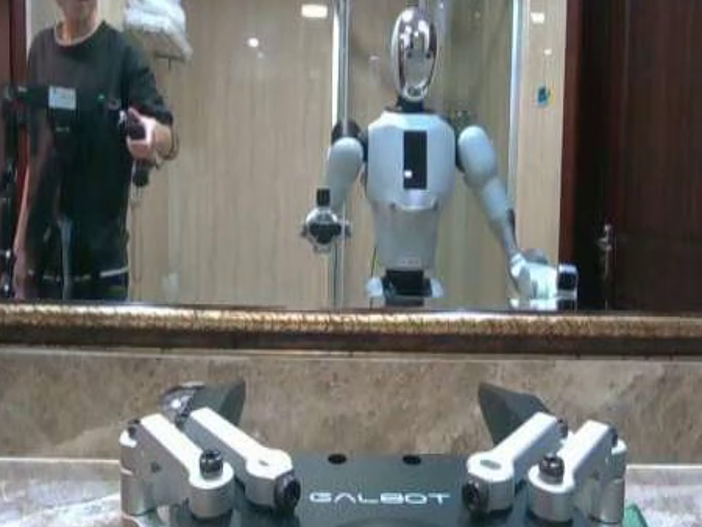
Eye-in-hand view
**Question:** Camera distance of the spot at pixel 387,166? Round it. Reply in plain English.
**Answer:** Somewhere near 1.6 m.

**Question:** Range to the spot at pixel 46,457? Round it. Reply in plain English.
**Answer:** Roughly 0.8 m.

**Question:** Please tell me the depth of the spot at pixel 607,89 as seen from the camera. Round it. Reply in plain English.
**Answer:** About 1.9 m.

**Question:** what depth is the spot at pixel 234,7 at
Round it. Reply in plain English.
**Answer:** 2.9 m.

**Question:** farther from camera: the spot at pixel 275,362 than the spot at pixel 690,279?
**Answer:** No.

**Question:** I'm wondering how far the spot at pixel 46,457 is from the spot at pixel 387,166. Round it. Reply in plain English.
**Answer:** ~1.1 m

